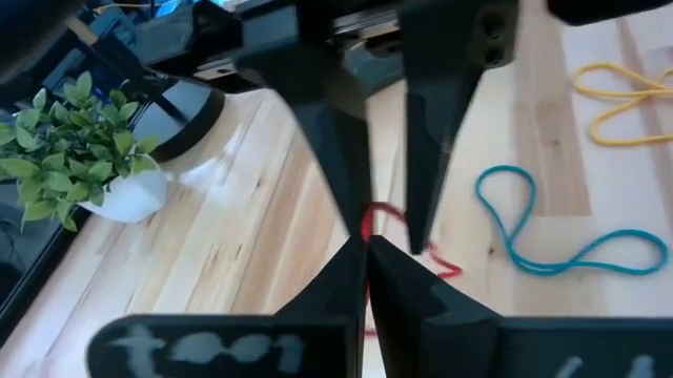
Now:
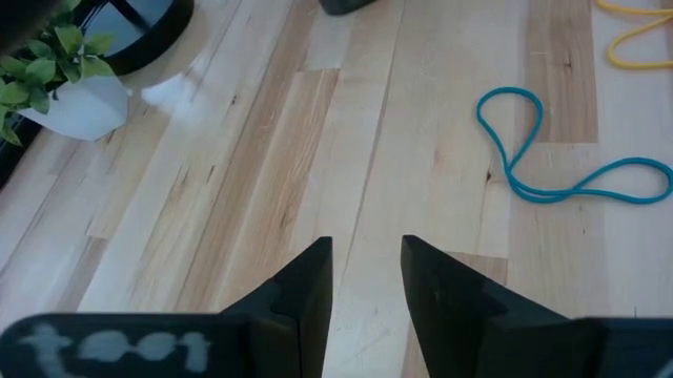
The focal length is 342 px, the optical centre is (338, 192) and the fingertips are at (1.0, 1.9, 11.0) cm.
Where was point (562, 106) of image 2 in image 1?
[553, 182]
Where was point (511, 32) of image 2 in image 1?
[501, 114]
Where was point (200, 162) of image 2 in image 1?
[229, 240]
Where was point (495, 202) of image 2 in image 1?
[499, 276]
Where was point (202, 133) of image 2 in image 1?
[231, 214]
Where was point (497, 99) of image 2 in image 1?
[494, 176]
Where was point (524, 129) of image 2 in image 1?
[520, 205]
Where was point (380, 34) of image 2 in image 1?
[386, 119]
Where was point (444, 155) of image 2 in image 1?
[448, 231]
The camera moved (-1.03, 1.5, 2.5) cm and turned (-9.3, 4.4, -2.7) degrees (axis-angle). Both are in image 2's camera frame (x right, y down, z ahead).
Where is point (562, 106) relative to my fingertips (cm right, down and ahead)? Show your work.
Match in image 1: (553, 182)
Lens distortion: small
Without the rotation = (553, 182) rotated by (9.3, -4.4, 2.7) degrees = (522, 137)
Parallax in x = 522 - 562 = -40 px
Pixels from centre = 522 - 338 = 184 px
Depth = (focal length · move right - pixels from centre · move ahead) / parallax = (342 · (-1.03) - 184 · 2.5) / (-40) = (-352.26 - 460) / (-40) = -812.26 / (-40) = 20.3 cm
Right of the camera = (x - centre x) · depth / focal length = (562 - 338) · 20.3 / 342 = 13.3 cm
Down from the camera = (y - centre y) · depth / focal length = (106 - 192) · 20.3 / 342 = -5.1 cm
Offset = (right, down, depth) - fingertips = (13.3, -5.1, 20.3) - (1.0, 1.9, 11.0) = (12.3, -7.0, 9.3) cm
Between the fingers? no
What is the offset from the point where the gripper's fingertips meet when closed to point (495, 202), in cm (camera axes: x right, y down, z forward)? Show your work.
Match in image 1: (499, 276)
Lens distortion: small
Without the rotation = (499, 276) rotated by (9.3, -4.4, 2.7) degrees = (462, 224)
Parallax in x = 462 - 495 = -33 px
Pixels from centre = 462 - 338 = 124 px
Depth = (focal length · move right - pixels from centre · move ahead) / parallax = (342 · (-1.03) - 124 · 2.5) / (-33) = (-352.26 - 310) / (-33) = -662.26 / (-33) = 20.1 cm
Right of the camera = (x - centre x) · depth / focal length = (495 - 338) · 20.1 / 342 = 9.2 cm
Down from the camera = (y - centre y) · depth / focal length = (202 - 192) · 20.1 / 342 = 0.6 cm
Offset = (right, down, depth) - fingertips = (9.2, 0.6, 20.1) - (1.0, 1.9, 11.0) = (8.2, -1.3, 9.1) cm
Between the fingers? no
